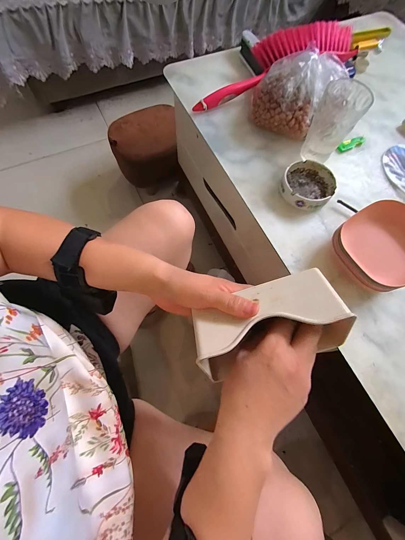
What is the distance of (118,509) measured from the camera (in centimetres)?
23.8

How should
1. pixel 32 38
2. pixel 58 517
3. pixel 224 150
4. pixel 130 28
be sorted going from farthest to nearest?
pixel 130 28 → pixel 32 38 → pixel 224 150 → pixel 58 517

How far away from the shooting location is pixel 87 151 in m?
1.095

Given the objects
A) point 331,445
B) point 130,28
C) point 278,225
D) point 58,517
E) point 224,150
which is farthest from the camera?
point 130,28

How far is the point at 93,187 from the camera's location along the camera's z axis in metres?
1.049

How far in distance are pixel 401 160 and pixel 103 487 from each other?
2.471ft

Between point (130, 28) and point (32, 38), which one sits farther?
point (130, 28)

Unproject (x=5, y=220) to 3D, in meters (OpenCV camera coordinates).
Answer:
(-0.218, -0.055, 0.268)

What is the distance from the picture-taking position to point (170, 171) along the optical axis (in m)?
0.924

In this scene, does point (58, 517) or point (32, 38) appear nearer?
point (58, 517)

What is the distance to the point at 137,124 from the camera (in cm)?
86.0

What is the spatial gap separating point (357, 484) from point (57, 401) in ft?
2.496

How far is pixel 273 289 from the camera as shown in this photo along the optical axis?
0.256m

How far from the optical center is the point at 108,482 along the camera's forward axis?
243 mm

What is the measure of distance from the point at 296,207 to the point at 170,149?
526 millimetres

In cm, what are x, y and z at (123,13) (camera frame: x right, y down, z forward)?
(-28.7, -93.0, 87.7)

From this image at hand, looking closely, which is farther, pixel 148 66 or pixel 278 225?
pixel 148 66

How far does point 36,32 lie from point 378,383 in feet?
4.468

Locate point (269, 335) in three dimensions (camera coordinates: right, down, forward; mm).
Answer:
(66, 65, 237)

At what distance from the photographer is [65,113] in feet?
3.764

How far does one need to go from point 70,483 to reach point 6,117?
5.360 feet

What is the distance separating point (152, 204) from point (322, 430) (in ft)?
2.423

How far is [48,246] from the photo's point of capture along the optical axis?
276 mm
